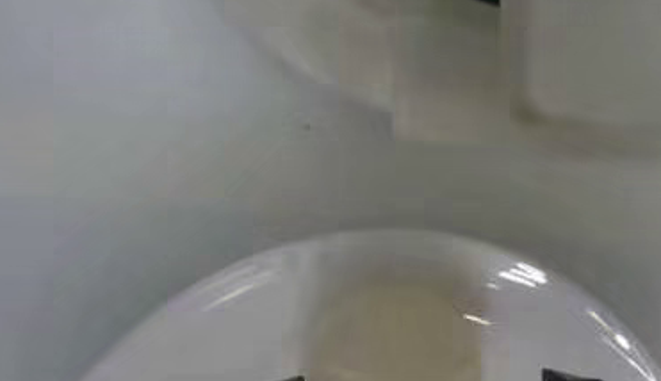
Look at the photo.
5.1 in: is the surface at (428, 9) farther than that from the camera?
Yes

the depth at the surface at (332, 84)? Reply in plain English.
About 11.0 in.

Depth of the surface at (578, 171) from the viewer? Reply in plain English.
I'd say 11.1 in.

Along the viewing direction, how far away is the surface at (366, 362)? Reply in plain English.
10.0 in or so.

Measure the straight-line distance from the surface at (332, 84) to the surface at (578, 171). Reply in plain English.
My estimate is 5.0 in.

